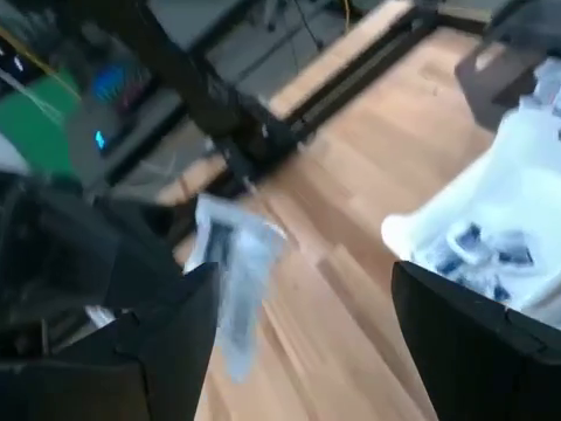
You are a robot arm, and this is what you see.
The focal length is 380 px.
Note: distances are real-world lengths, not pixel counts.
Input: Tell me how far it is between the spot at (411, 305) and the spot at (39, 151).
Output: 3782 mm
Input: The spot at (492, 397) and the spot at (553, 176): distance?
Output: 417 mm
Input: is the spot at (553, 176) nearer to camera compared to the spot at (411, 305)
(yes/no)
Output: no
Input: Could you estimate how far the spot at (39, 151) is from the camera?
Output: 3191 mm
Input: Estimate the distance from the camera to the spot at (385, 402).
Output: 361 mm
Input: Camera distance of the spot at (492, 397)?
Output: 66 mm
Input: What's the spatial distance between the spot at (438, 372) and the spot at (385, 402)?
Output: 322 mm
